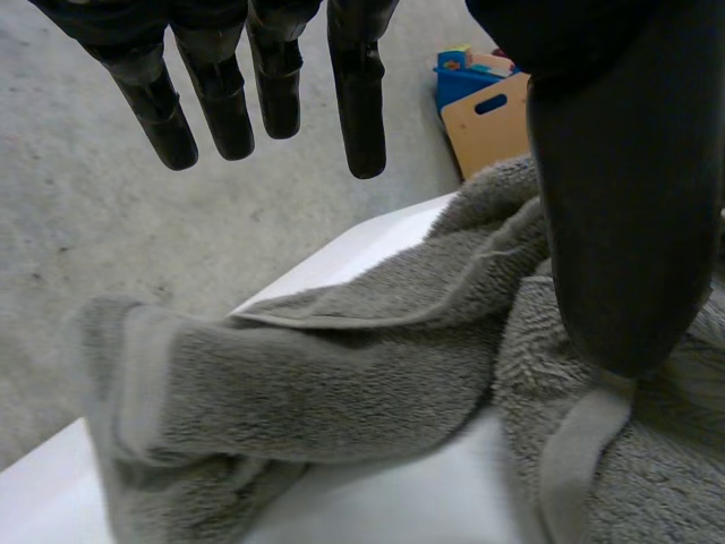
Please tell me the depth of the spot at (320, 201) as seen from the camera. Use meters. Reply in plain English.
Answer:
It's 0.84 m away.
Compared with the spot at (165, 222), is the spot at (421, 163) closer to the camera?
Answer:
Nope
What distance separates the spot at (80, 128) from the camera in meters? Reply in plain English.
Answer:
The depth is 0.53 m.
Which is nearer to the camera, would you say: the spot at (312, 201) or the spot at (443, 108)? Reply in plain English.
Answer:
Pretty sure it's the spot at (312, 201).
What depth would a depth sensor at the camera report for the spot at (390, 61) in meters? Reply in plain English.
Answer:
Approximately 1.14 m.
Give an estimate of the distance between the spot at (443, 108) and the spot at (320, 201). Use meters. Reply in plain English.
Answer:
They're about 0.61 m apart.
